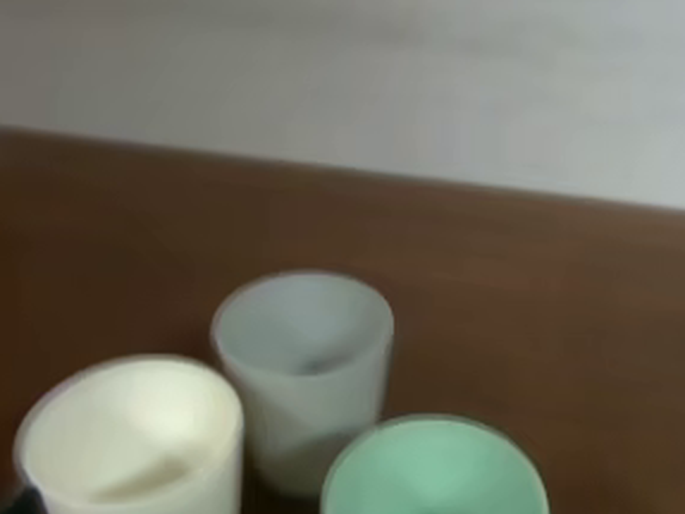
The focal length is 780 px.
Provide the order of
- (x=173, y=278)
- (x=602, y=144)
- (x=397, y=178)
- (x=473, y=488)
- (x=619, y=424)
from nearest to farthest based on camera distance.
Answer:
(x=473, y=488) → (x=619, y=424) → (x=173, y=278) → (x=602, y=144) → (x=397, y=178)

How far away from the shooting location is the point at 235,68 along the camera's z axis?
665 millimetres

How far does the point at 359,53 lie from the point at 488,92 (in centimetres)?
10.8

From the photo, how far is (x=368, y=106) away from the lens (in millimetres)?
645

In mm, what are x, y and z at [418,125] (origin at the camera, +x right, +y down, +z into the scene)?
(64, -109, 640)

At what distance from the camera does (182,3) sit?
25.68 inches

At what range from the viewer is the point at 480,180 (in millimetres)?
647

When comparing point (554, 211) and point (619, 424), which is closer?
point (619, 424)

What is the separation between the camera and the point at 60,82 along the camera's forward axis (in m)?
0.726

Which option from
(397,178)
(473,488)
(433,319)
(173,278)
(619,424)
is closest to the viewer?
(473,488)

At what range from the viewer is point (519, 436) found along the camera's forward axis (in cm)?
39.8

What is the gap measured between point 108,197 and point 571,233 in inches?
14.35

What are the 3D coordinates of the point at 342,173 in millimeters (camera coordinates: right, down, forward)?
(2, -72, 672)

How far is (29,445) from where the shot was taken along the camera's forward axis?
29.1 centimetres

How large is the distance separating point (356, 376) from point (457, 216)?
29.2 cm

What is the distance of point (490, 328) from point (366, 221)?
6.17 inches

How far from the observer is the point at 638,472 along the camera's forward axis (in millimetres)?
373

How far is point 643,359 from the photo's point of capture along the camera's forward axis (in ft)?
1.458

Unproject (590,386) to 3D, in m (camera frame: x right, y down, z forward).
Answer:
(0.141, 0.073, 0.428)

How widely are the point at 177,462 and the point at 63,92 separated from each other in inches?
19.27

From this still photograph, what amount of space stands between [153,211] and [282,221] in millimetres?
102

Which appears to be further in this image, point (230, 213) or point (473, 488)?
point (230, 213)

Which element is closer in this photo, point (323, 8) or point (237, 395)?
point (237, 395)
